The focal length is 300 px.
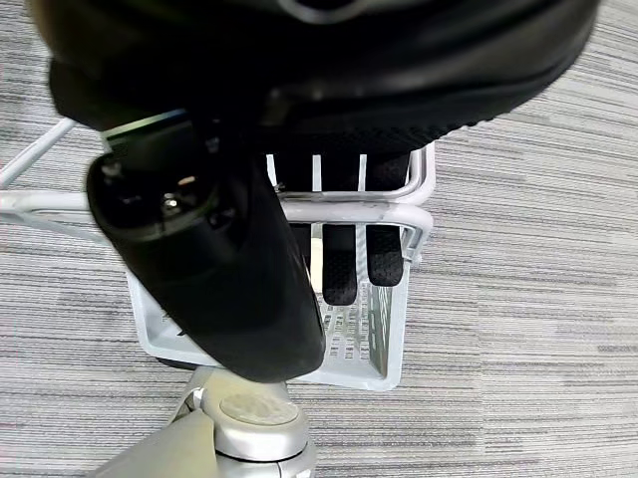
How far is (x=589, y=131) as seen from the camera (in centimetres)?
76.1

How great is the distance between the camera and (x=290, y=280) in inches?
2.70

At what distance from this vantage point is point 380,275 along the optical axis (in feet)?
0.415

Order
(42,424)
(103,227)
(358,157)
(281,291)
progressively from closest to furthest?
(103,227)
(281,291)
(358,157)
(42,424)

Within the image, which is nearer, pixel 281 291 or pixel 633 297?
pixel 281 291

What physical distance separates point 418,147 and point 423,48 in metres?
0.039

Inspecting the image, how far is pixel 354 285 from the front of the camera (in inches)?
4.96

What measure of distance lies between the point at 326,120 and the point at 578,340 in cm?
84.3

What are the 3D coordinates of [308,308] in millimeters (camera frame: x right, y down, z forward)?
(-2, 16, 80)

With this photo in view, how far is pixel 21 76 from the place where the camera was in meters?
0.586

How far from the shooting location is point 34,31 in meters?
0.609

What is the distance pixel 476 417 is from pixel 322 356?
64.1cm

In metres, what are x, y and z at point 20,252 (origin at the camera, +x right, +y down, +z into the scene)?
(-0.524, 0.007, 0.530)

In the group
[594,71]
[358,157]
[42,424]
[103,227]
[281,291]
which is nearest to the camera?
[103,227]

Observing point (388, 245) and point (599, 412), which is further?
point (599, 412)

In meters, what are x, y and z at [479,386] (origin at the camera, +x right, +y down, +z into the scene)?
(0.322, 0.274, 0.595)

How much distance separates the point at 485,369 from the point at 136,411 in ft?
2.133

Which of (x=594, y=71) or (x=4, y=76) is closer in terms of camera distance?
(x=4, y=76)

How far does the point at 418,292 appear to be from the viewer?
61.7cm

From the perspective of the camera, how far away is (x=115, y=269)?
547mm

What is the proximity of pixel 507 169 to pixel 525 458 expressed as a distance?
60.8 cm

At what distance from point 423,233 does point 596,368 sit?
794mm

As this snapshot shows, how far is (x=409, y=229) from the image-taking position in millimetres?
125
